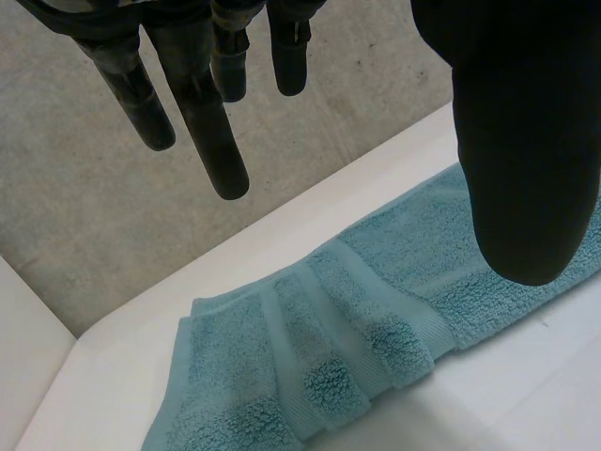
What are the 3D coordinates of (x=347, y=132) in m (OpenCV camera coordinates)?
(0.087, -0.180, 0.692)

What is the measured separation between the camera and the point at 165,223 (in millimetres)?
624

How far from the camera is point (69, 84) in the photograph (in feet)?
1.784

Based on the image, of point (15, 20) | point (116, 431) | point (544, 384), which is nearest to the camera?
point (544, 384)

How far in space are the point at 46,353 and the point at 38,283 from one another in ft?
0.426

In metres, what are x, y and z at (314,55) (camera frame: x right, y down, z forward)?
(0.022, -0.304, 0.646)

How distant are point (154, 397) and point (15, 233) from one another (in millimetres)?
404

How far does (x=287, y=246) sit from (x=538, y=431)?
0.367 meters

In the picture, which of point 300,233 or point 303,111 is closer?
point 300,233

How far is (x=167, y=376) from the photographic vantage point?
0.362 meters

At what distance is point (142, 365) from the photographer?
1.327ft

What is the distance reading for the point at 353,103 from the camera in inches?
26.97

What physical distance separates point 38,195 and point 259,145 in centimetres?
35.5

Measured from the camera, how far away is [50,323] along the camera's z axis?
56.0cm

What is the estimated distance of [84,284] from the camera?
1.985ft

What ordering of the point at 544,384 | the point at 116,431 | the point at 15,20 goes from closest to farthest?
the point at 544,384
the point at 116,431
the point at 15,20

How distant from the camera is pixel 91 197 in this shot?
583 mm

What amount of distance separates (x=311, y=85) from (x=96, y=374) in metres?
0.549

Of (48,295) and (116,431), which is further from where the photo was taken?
(48,295)

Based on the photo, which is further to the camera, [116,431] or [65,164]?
[65,164]

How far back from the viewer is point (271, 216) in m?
0.655

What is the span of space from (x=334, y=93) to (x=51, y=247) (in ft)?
1.778

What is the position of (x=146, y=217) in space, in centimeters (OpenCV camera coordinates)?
(-25.8, -1.9, 61.4)
